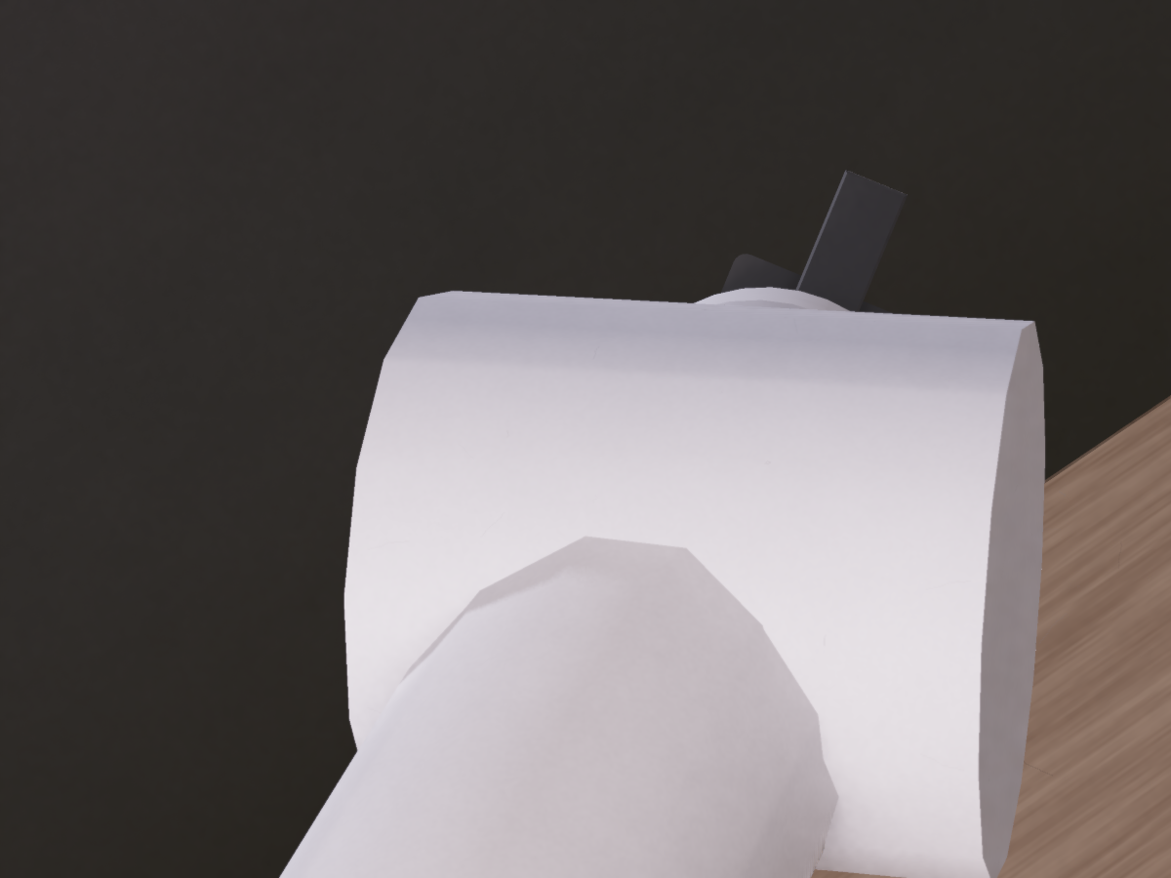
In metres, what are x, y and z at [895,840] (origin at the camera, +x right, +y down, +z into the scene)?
(0.039, 0.050, 0.400)

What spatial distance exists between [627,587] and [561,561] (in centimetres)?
1.0

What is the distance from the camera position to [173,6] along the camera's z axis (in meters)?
1.009

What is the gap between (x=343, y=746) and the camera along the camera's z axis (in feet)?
4.441

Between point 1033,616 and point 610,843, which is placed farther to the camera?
point 1033,616

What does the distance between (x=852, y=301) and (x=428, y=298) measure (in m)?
0.192

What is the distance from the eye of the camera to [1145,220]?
144.1 centimetres

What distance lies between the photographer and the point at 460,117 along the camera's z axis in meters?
1.124

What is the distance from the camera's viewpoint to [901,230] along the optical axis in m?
1.333

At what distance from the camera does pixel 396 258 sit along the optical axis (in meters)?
1.156

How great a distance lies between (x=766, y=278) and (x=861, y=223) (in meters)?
0.022

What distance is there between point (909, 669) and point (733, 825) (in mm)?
30

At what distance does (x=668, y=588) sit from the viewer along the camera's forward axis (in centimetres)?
38.7

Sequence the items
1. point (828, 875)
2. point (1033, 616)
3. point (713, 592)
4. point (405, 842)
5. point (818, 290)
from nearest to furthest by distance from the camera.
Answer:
point (405, 842), point (713, 592), point (1033, 616), point (818, 290), point (828, 875)

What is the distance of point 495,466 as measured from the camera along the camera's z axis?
0.399 metres

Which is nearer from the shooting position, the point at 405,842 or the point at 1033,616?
the point at 405,842

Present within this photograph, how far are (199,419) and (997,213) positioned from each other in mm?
389

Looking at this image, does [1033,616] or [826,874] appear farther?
[826,874]

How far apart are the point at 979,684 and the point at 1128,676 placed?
0.601 m

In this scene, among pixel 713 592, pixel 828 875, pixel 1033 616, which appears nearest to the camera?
pixel 713 592

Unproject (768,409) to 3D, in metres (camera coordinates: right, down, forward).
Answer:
(0.023, -0.004, 0.397)

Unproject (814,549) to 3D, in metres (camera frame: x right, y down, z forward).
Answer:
(0.028, 0.013, 0.388)

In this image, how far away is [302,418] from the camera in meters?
1.187
